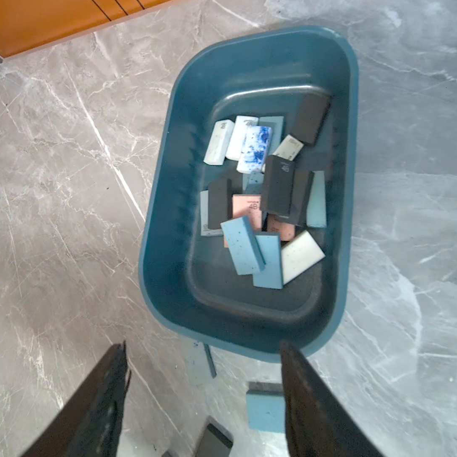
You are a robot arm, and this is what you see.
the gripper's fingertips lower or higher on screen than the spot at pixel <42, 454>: Higher.
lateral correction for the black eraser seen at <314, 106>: Right 10.4 centimeters.
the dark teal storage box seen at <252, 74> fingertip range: 26.5 centimeters.
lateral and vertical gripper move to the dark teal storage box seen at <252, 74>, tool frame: Right 4.9 centimeters; up 6.3 centimeters.
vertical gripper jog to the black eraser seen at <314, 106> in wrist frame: Up 4.0 centimeters.
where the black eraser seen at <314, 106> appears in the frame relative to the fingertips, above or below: Above.
